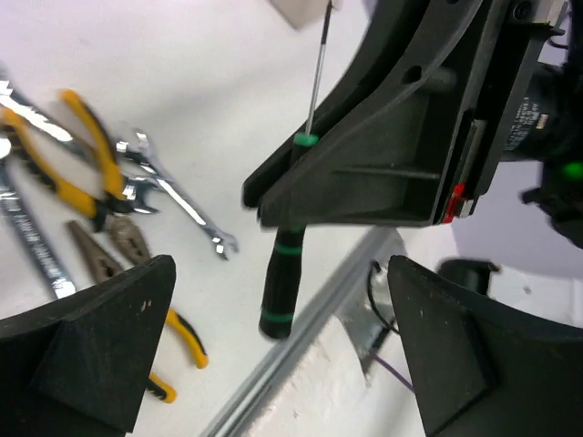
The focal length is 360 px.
In the OpenGL convention, where the camera looks down the negative z axis, which object has the more negative z value, the pliers at (104, 268) or the matching black-and-green screwdriver at (284, 269)?
The pliers.
Which way would a fan aimed from the pliers at (104, 268) at the matching black-and-green screwdriver at (284, 269) push the air, right or left as seen by the camera?
Right.
To touch the matching black-and-green screwdriver at (284, 269), would the camera have to travel farther than the pliers at (104, 268) is from it?
No.
If the pliers at (104, 268) is dragged toward the matching black-and-green screwdriver at (284, 269), which side of the pliers at (104, 268) trails, right or left?
Left.
